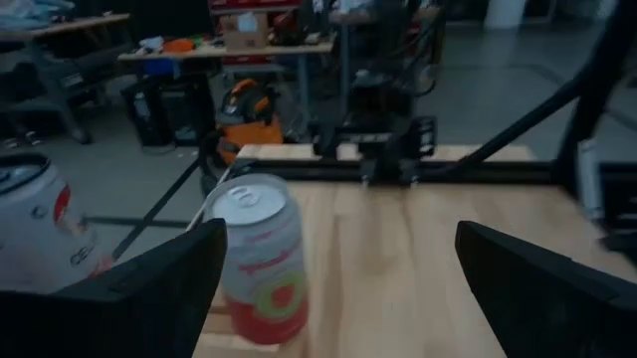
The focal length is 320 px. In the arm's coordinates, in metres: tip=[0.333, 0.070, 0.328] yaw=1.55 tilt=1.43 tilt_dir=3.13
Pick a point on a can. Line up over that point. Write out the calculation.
Can: pixel (264, 284)
Spot straight below the gripper: below the image
Error right in the image ≈ -0.052 m
Error up in the image ≈ 0.064 m
Image right, in the arm's axes = (cos(yaw), sin(yaw)) = (cos(1.55), sin(1.55)) = (0.021, 1.000)
Image up, in the arm's axes = (-sin(yaw), cos(yaw)) = (-1.000, 0.021)
Move = error right × image right + error up × image up = -0.052 × (0.021, 1.000) + 0.064 × (-1.000, 0.021) = (-0.065, -0.051) m
New position = tip + move = (0.333, 0.070) + (-0.065, -0.051) = (0.268, 0.019) m
Distance to move = √((-0.065)² + (-0.051)²) = 0.083 m
Lined up before moving (within 0.02 m)? 0.083 ≥ 0.02, so no
